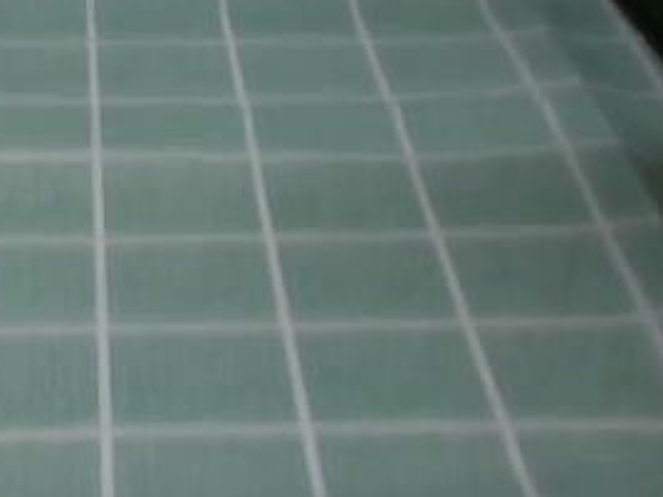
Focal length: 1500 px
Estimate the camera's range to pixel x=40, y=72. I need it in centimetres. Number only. 50.2
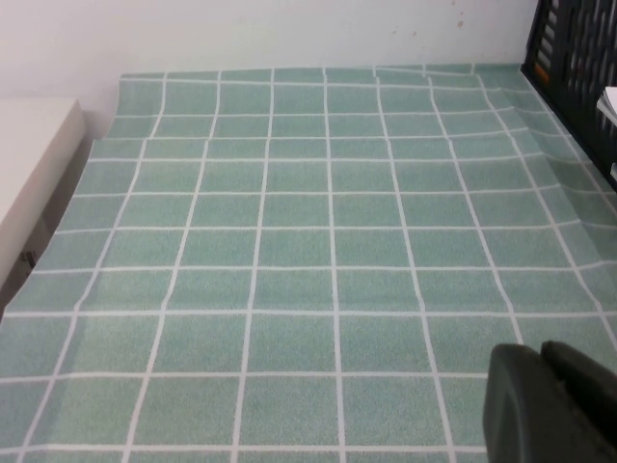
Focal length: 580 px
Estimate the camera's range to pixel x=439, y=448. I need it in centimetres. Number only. 27.1
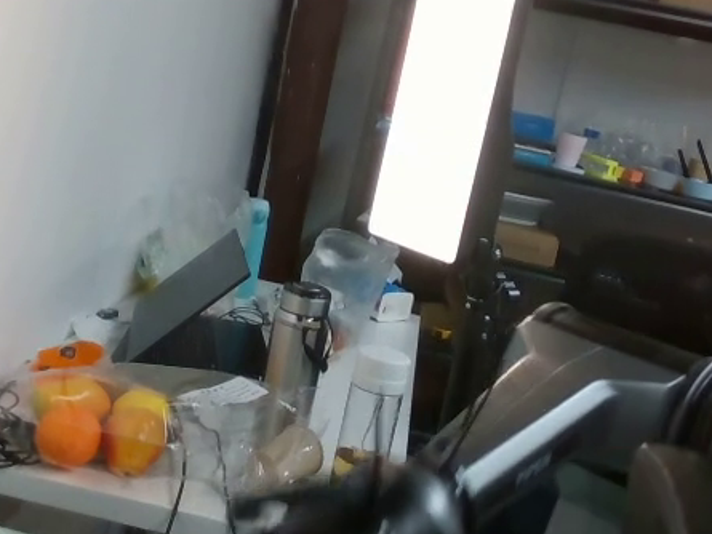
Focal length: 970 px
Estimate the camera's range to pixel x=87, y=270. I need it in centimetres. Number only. 152.0
